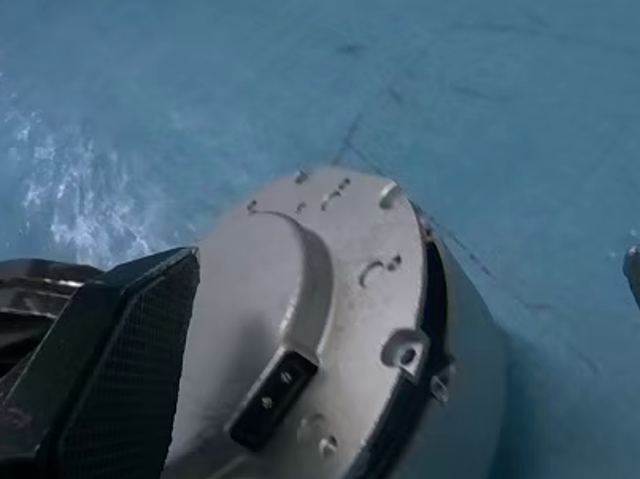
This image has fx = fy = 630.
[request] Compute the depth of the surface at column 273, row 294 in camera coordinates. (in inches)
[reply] Its depth is about 4.4in.
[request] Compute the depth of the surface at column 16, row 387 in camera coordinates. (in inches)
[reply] Its depth is about 2.6in.
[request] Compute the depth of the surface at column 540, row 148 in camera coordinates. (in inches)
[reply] Its depth is about 7.2in.
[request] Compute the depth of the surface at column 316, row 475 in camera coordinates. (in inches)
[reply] Its depth is about 3.7in.
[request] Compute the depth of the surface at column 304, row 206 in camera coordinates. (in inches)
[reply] Its depth is about 5.0in.
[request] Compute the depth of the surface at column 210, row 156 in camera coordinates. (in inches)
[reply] Its depth is about 9.7in.
